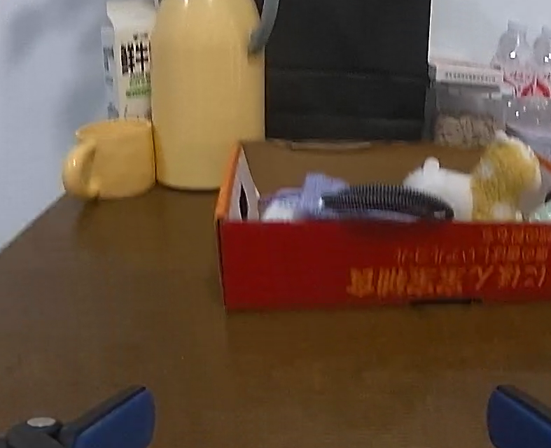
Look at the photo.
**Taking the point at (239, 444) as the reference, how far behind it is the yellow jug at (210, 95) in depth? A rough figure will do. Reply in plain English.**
0.33 meters.

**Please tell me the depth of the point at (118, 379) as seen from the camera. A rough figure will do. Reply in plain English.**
Close to 0.30 meters.

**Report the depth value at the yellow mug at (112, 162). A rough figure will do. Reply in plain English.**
Roughly 0.58 meters.

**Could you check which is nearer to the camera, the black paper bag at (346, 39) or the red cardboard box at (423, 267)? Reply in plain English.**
Going with the red cardboard box.

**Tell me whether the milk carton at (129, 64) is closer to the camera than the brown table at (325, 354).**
No

